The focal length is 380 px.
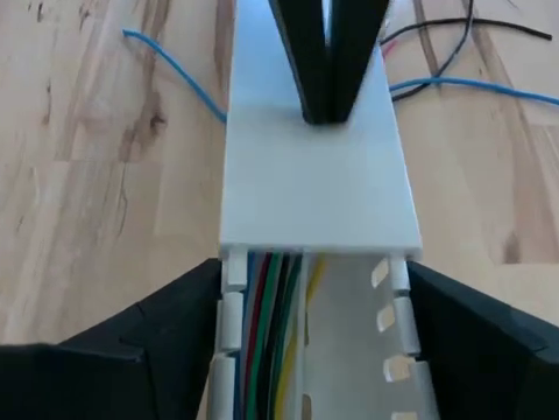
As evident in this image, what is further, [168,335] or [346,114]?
[346,114]

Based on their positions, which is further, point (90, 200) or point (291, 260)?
point (90, 200)

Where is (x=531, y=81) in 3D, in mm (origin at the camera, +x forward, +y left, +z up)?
(202, -135, 69)

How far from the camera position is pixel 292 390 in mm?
96

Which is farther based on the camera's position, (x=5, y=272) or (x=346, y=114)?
(x=5, y=272)

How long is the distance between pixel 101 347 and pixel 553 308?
6.17 inches

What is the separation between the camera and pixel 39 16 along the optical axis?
0.194 metres

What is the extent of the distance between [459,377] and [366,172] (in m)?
0.053

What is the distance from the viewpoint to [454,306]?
78 mm

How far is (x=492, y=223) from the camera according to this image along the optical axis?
0.516ft

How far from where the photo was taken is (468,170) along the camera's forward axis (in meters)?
0.169

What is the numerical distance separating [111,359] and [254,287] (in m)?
0.046

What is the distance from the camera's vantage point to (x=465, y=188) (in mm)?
165

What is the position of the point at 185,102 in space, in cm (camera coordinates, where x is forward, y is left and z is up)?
(17.5, 4.4, 5.0)

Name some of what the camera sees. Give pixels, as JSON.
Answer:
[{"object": "cables", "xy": [268, 302]}]

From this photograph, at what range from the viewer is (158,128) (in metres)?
0.166

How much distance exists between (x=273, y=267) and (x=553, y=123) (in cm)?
17.8

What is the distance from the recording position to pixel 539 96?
0.641ft
